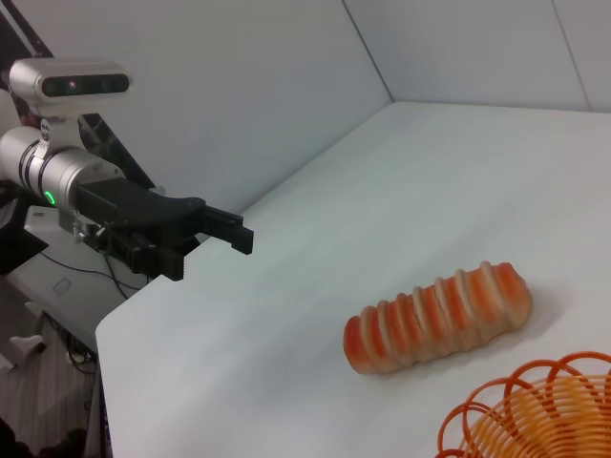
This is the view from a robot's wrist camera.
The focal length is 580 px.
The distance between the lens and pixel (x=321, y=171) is 0.899m.
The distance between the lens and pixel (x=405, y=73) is 0.873m.
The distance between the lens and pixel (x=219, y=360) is 0.610m.
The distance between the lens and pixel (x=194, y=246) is 0.940m.
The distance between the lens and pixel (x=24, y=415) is 1.975m.
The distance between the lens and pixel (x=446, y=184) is 0.649m.
